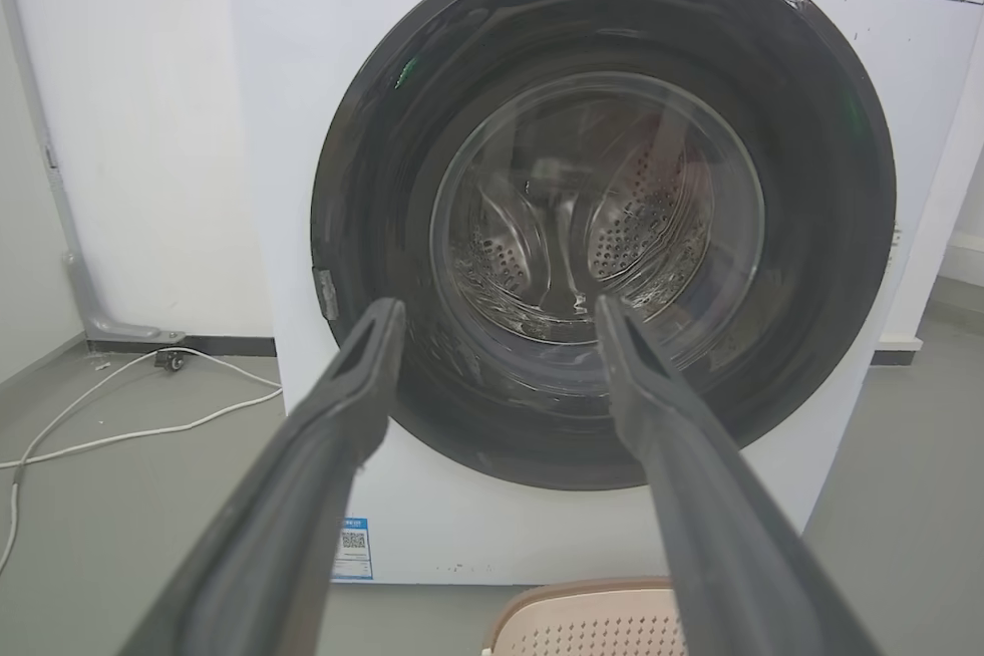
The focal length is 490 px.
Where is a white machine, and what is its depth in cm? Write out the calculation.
Position in the image: (568, 118)
Edge pixels: (265, 259), (889, 259)
Apparent size = 889 − 265 = 624 px
True size ≈ 55.3 cm
Distance from the camera = focal length × true size ÷ apparent size = 490 × 55.3 ÷ 624 = 43.4 cm
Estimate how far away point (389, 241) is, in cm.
43.4
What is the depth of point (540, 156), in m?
0.461
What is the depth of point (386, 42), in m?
0.363
